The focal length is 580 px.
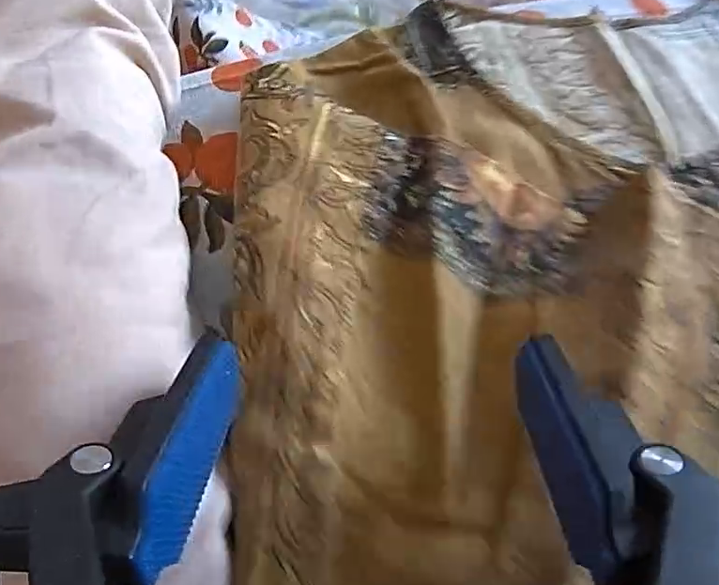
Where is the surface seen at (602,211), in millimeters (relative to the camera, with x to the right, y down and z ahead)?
(74, -23, 164)

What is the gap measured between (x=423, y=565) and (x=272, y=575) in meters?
0.031

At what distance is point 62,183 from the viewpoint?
0.128m

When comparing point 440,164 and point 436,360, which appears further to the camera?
point 440,164

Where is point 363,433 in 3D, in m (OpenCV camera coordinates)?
(0.001, 0.033, 0.132)

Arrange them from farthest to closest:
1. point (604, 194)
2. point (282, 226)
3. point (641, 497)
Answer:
point (604, 194) → point (282, 226) → point (641, 497)

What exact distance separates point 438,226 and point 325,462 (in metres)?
0.072

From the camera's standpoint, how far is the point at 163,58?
0.176 m

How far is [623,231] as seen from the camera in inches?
5.78

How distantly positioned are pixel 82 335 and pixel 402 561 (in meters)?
0.083

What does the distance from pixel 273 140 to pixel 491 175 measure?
0.223 ft

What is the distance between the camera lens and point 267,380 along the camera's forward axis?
0.434 ft

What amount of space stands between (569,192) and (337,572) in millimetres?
135

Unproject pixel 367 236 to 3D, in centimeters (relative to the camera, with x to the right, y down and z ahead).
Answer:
(0.2, -1.6, 16.1)

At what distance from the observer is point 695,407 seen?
0.138 meters

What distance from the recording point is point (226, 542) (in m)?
0.114

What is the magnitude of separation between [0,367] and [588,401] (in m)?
0.117

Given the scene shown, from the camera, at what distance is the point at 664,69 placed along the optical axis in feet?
0.685

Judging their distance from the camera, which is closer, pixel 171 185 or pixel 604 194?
pixel 171 185

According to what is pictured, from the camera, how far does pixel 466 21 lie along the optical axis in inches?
8.44

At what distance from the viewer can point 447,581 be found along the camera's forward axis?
0.111 meters

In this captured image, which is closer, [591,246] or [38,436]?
[38,436]

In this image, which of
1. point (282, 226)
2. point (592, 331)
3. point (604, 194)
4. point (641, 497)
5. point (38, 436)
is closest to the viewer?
point (641, 497)
